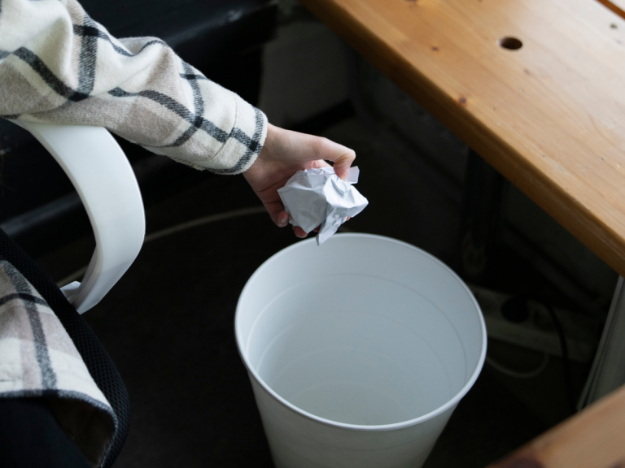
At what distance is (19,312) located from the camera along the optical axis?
47cm

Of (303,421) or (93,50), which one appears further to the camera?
(303,421)

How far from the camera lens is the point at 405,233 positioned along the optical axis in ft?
4.09

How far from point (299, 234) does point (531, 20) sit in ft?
1.23

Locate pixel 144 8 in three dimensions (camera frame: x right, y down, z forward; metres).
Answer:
(-0.25, -0.34, 0.91)

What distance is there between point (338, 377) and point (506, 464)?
0.65 m

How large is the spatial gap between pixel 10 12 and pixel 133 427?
731 mm

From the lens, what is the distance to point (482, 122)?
0.61 meters

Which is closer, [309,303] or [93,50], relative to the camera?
[93,50]

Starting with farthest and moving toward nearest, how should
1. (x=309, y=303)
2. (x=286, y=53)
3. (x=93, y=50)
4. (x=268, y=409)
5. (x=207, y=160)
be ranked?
(x=286, y=53), (x=309, y=303), (x=268, y=409), (x=207, y=160), (x=93, y=50)

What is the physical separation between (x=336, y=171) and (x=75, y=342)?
0.31 metres

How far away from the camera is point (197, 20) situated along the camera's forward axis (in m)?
0.95

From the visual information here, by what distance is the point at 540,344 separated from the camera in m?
1.04

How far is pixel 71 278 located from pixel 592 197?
37.1 inches

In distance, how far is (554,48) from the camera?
66 centimetres

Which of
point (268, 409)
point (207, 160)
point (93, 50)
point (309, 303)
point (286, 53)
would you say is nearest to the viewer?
point (93, 50)

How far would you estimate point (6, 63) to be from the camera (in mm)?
466

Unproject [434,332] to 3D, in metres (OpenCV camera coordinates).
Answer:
(0.17, 0.13, 0.81)

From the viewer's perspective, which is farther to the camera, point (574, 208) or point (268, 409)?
point (268, 409)

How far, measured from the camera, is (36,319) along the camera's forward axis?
47 centimetres

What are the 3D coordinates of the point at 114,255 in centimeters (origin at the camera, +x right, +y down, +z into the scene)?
(-16, 2, 51)

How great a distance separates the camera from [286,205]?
63 centimetres

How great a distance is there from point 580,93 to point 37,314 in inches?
21.9
